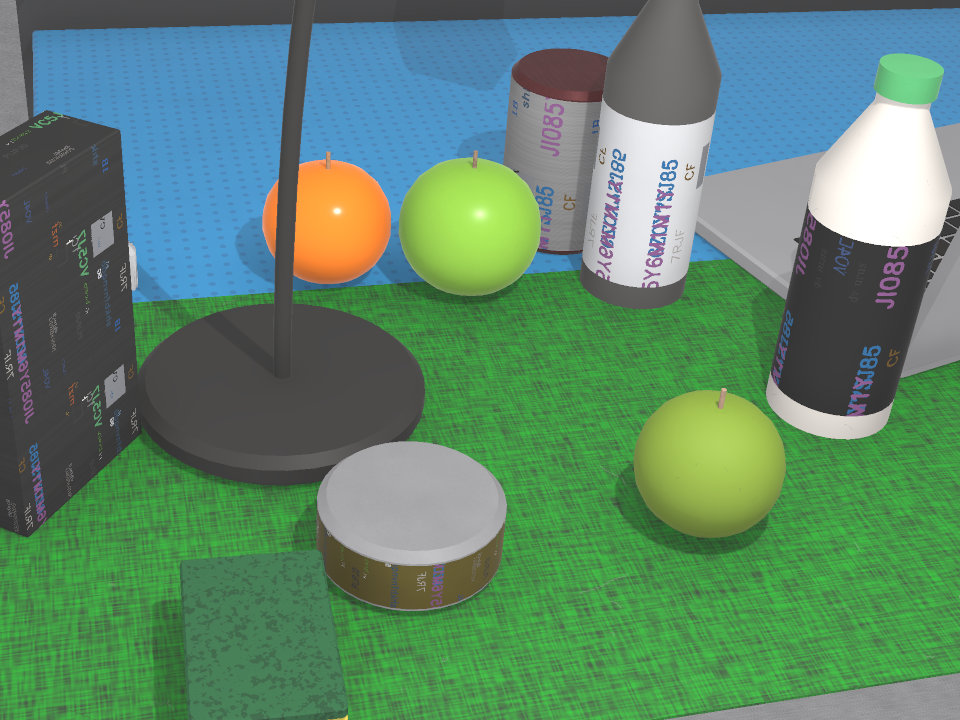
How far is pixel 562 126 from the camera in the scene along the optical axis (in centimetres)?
86.2

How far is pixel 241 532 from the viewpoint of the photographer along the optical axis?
67.4 centimetres

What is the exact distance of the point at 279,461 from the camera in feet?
2.276

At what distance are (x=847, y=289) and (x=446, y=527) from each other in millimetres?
241

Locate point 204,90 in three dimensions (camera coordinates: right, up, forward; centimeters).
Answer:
(-20.4, 20.0, 108.1)

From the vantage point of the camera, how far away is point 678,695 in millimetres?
609

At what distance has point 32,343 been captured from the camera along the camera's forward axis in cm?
62.1

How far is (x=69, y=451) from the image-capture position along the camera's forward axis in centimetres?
67.2

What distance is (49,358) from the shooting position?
0.636 meters

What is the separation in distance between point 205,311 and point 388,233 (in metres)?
0.114

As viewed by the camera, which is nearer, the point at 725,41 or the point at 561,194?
the point at 561,194

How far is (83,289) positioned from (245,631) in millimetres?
175

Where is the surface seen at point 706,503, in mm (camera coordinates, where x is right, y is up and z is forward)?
(102, -65, 658)

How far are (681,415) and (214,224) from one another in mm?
373

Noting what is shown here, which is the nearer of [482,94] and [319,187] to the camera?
[319,187]

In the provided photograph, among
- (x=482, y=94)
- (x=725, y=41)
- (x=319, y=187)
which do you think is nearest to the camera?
(x=319, y=187)

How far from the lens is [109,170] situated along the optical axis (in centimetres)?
63.8
